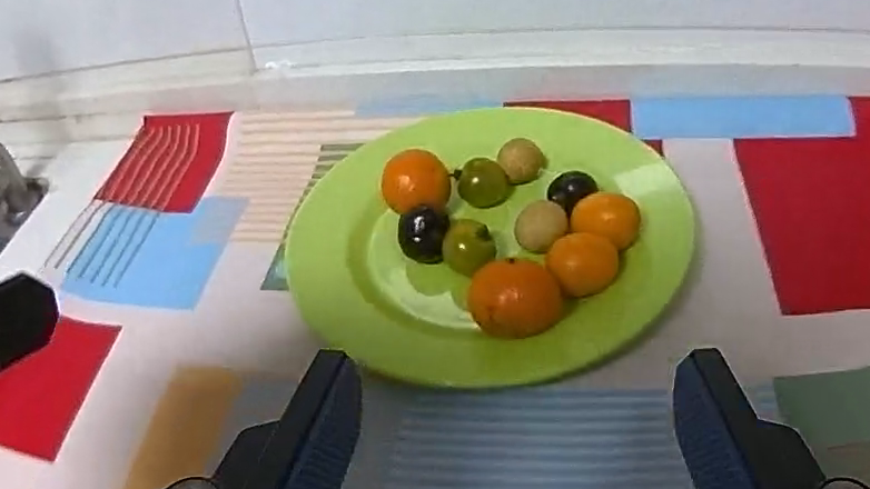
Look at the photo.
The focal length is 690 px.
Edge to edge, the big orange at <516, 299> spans 0.043 metres.
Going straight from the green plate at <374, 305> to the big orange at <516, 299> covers 0.079 metres.
